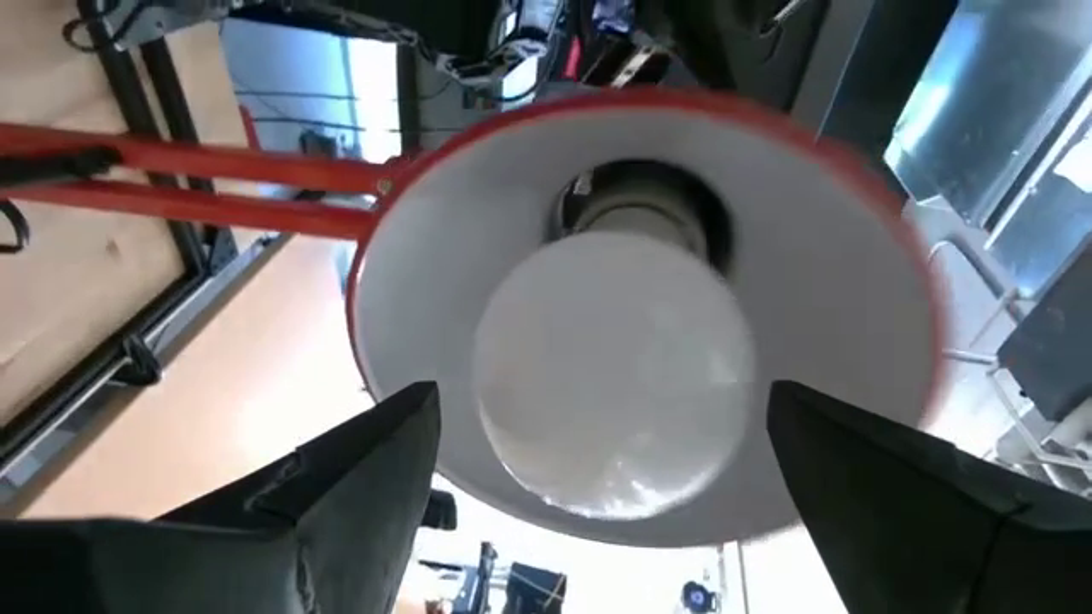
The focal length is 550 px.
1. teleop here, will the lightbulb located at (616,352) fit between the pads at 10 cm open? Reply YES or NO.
YES
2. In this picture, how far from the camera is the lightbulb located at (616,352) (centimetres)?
10.8 cm
